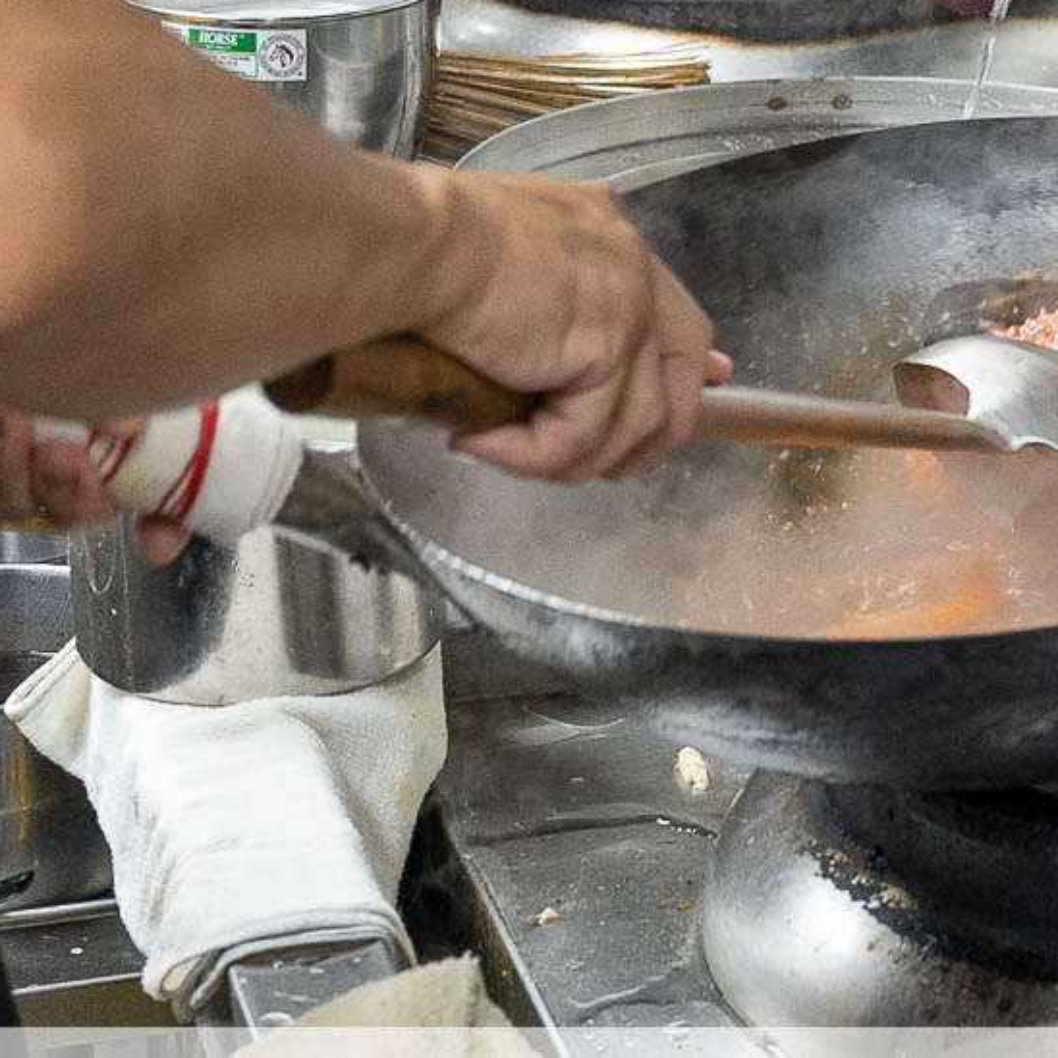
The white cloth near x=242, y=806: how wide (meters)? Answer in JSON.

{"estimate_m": 0.16}

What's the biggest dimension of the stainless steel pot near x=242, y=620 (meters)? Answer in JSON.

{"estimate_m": 0.15}

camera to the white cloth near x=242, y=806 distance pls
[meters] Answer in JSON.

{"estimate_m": 1.23}

